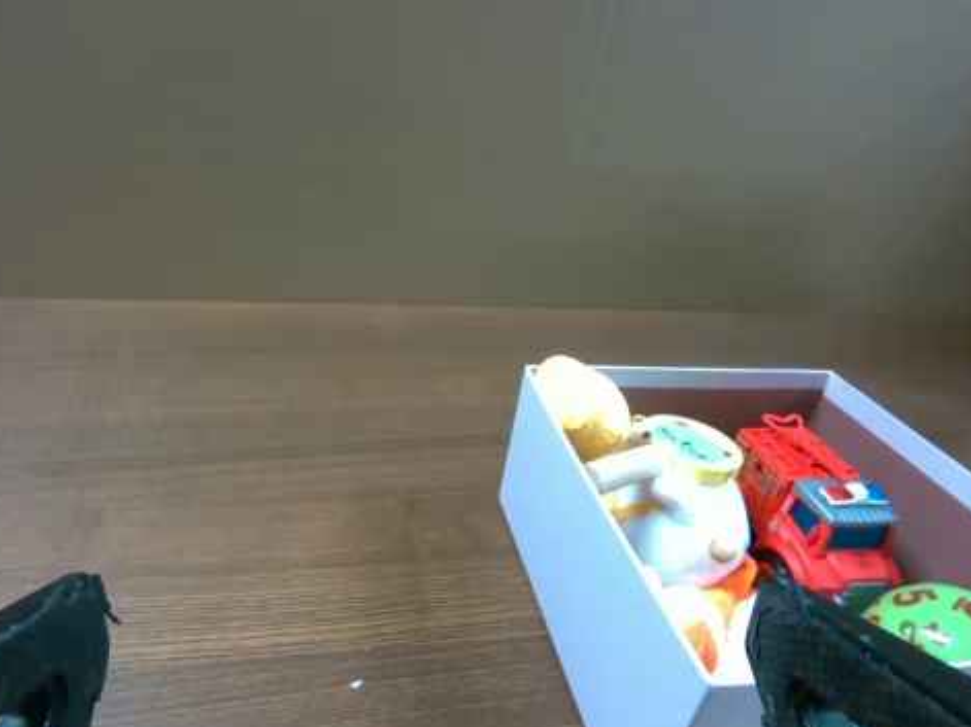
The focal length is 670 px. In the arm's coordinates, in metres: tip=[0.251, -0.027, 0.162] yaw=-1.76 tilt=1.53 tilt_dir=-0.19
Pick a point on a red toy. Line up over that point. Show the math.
Red toy: at (823, 515)
Where the gripper would land: below the image
Offset right in the image ≈ 0.194 m
Offset up in the image ≈ 0.174 m
Image right, in the arm's axes = (cos(yaw), sin(yaw)) = (cos(-1.76), sin(-1.76)) = (-0.188, -0.982)
Image up, in the arm's axes = (-sin(yaw), cos(yaw)) = (0.982, -0.188)
Move = offset right * image right + offset up * image up = 0.194 * (-0.188, -0.982) + 0.174 * (0.982, -0.188) = (0.134, -0.223) m
Target = tip + move = (0.251, -0.027) + (0.134, -0.223) = (0.385, -0.250) m
Length of the move = sqrt(0.134^2 + (-0.223)^2) = 0.260 m
Lined up before the move (within 0.02 m)? 0.260 >= 0.02, so no
